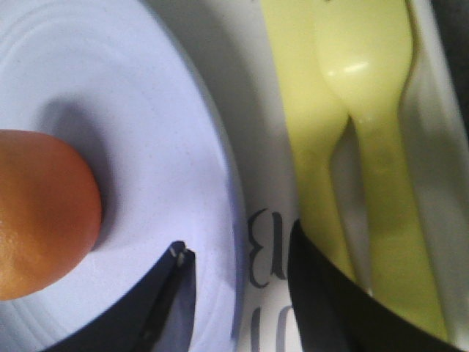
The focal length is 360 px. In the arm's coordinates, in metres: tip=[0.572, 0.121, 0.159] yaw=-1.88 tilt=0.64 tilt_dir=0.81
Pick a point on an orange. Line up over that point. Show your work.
Orange: pixel (49, 192)
Where the gripper would land: (270, 249)
Error right in the image ≈ -0.068 m
Error up in the image ≈ 0.023 m
Image right, in the arm's axes = (cos(yaw), sin(yaw)) = (cos(-1.88), sin(-1.88)) = (-0.304, -0.953)
Image up, in the arm's axes = (-sin(yaw), cos(yaw)) = (0.953, -0.304)
Move = error right · image right + error up · image up = -0.068 · (-0.304, -0.953) + 0.023 · (0.953, -0.304) = (0.043, 0.058) m
Target = tip + move = (0.572, 0.121) + (0.043, 0.058) = (0.615, 0.179) m
Length of the move = √(0.043² + 0.058²) = 0.072 m
Lined up to begin with (within 0.02 m)? 0.072 ≥ 0.02, so no
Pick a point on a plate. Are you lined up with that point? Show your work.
Plate: pixel (97, 76)
Where the gripper would land: (270, 249)
Error right in the image ≈ -0.081 m
Error up in the image ≈ 0.070 m
Image right, in the arm's axes = (cos(yaw), sin(yaw)) = (cos(-1.88), sin(-1.88)) = (-0.304, -0.953)
Image up, in the arm's axes = (-sin(yaw), cos(yaw)) = (0.953, -0.304)
Move = error right · image right + error up · image up = -0.081 · (-0.304, -0.953) + 0.070 · (0.953, -0.304) = (0.091, 0.056) m
Target = tip + move = (0.572, 0.121) + (0.091, 0.056) = (0.663, 0.177) m
Length of the move = √(0.091² + 0.056²) = 0.107 m
Lined up (within 0.02 m)? 0.107 ≥ 0.02, so no
